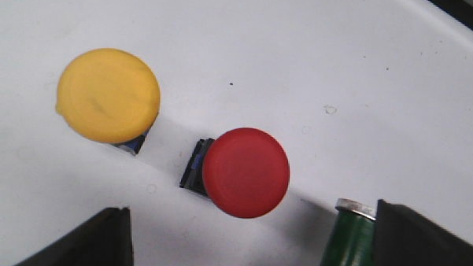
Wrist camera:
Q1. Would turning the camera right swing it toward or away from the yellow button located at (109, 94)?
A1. Away from.

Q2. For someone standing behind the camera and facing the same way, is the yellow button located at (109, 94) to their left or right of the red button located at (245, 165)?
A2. Left.

